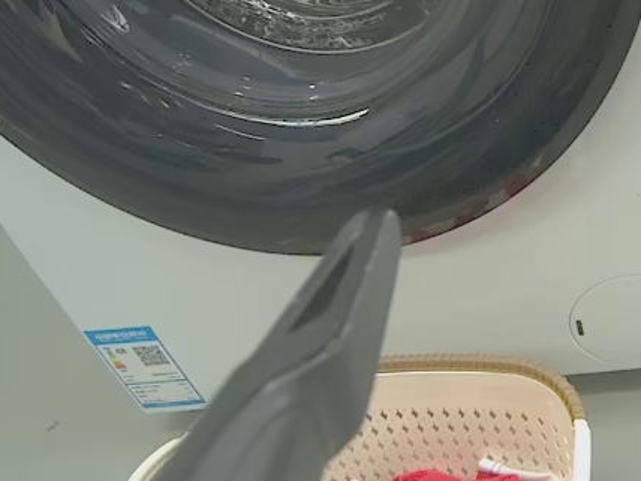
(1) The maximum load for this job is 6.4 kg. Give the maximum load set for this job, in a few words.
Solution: 6.4 kg
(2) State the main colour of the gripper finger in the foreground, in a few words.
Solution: Grey
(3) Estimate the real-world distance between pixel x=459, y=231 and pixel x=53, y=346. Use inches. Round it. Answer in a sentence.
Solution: Pixel x=53, y=346 lies at a distance from pixel x=459, y=231 of about 27 inches.
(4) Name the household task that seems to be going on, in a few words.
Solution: Doing laundry
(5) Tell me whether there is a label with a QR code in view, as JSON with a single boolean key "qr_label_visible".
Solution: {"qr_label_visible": true}
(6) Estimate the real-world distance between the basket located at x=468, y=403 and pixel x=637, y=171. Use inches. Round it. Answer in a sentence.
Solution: Measured in 3D, the distance from the basket located at x=468, y=403 to pixel x=637, y=171 is 8 inches.
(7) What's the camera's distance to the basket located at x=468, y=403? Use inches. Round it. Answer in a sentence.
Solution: The camera is separated from the basket located at x=468, y=403 by 21 inches.
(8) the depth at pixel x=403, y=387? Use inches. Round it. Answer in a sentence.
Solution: Measured from the camera, pixel x=403, y=387 is 22 inches away.
